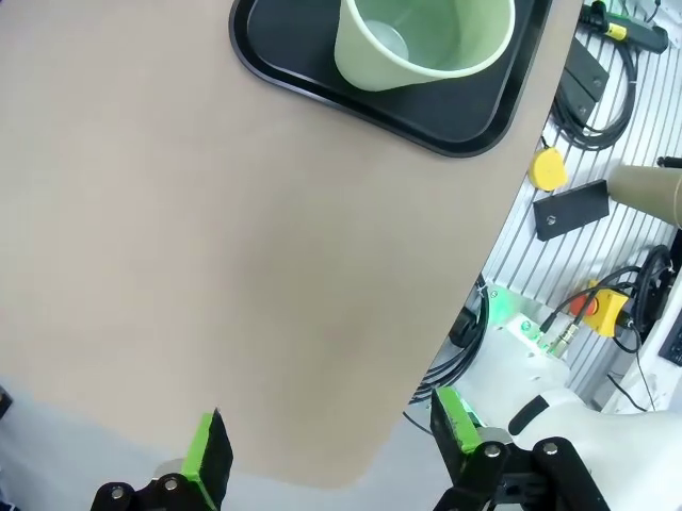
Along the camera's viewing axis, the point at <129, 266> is 33.5 cm out.
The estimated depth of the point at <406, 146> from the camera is 32.5 cm.
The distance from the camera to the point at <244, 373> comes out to 39.0 cm.
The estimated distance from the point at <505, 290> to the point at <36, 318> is 62.3 cm.
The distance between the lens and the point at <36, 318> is 34.1 cm.
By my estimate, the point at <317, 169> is 32.5 cm from the camera.
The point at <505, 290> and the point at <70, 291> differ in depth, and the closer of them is the point at <70, 291>.
